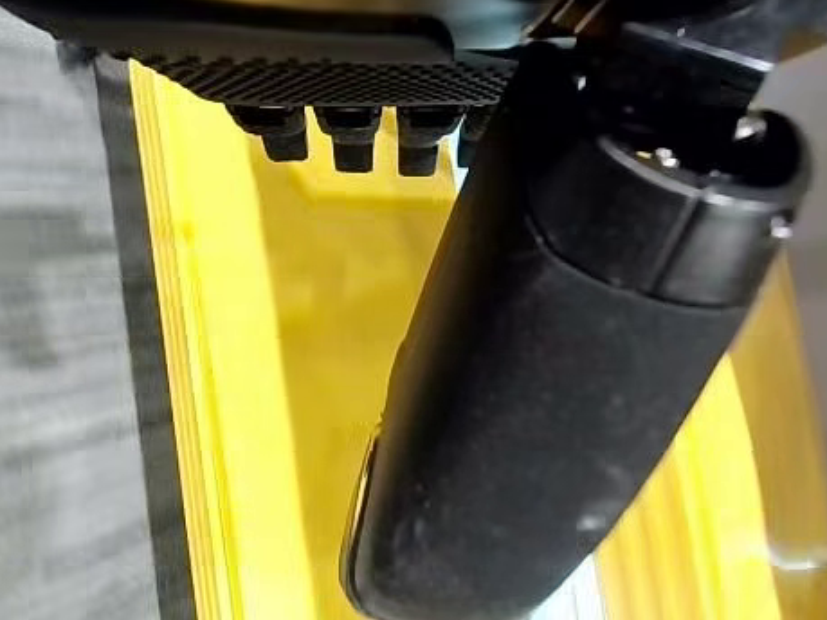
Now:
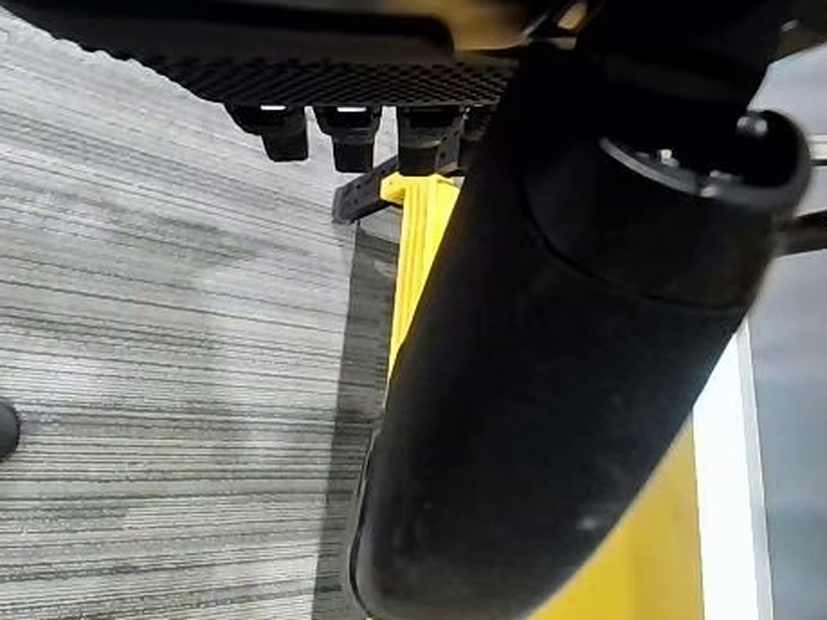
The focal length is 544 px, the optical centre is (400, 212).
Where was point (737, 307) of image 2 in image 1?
on the gripper
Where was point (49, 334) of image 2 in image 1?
out of view
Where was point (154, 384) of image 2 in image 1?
out of view
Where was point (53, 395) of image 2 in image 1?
out of view
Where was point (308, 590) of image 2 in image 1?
[126, 425]
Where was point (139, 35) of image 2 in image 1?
on the gripper
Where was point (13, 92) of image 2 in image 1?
out of view
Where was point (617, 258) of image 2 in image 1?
on the gripper
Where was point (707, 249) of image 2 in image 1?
on the gripper
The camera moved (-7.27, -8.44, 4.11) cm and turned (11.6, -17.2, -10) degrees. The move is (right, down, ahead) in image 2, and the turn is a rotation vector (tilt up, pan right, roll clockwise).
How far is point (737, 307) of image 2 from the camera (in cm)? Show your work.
Match in image 1: it moves with the camera, so can't triangulate
Depth ~ 6.7 cm
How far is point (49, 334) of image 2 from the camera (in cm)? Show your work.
Match in image 1: out of view, so can't triangulate
Depth ~ 52.3 cm
